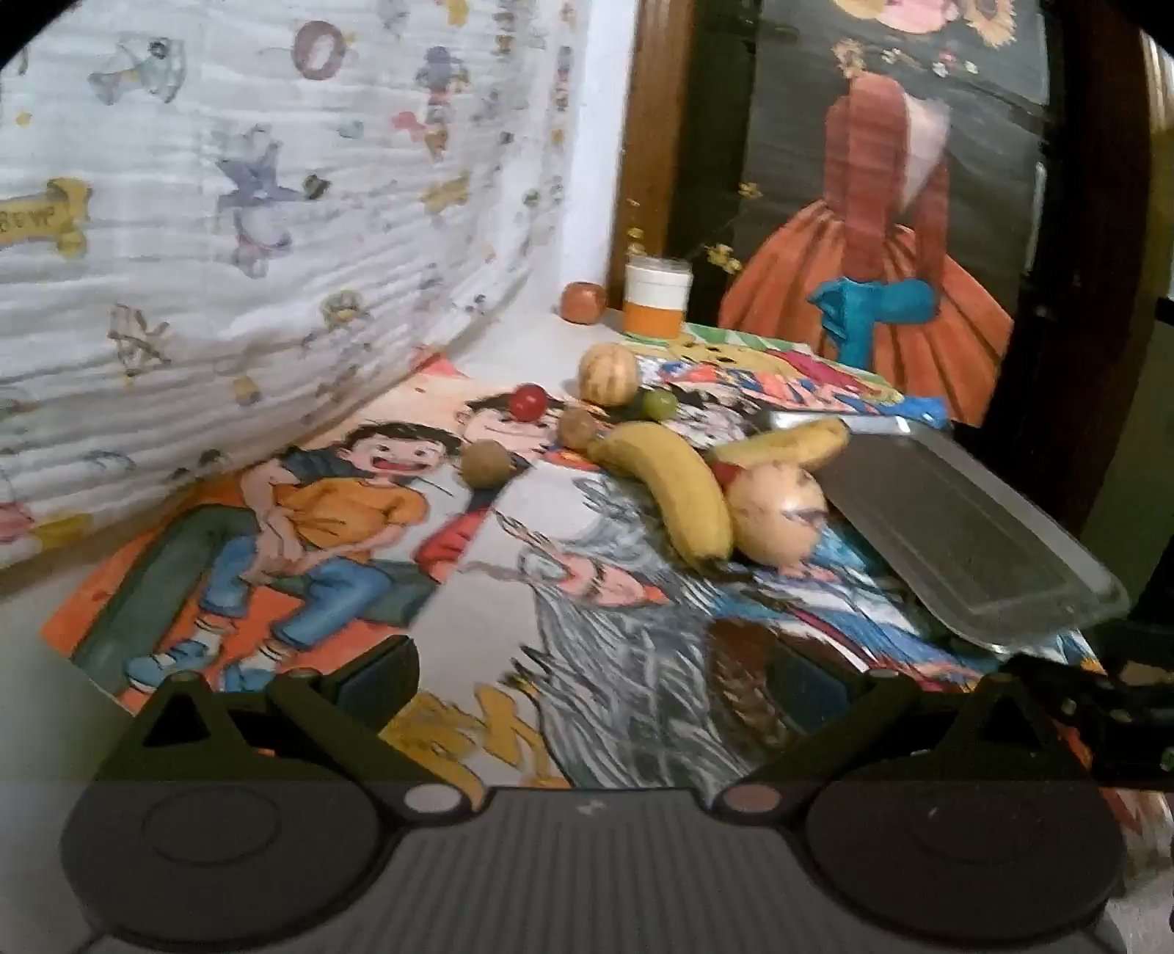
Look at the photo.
For the cartoon-printed table cover at 572,660 to get to the metal tray at 1004,577, it must be dragged across the image to the right.
Since the long yellow banana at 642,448 won't move, the metal tray at 1004,577 must go to the left in the image to meet it.
the depth move for the cartoon-printed table cover at 572,660 to reach the long yellow banana, relative to the camera, is farther
Which way the metal tray at 1004,577 moves to reach the small brown-green round fruit at 486,465, left or right in the image: left.
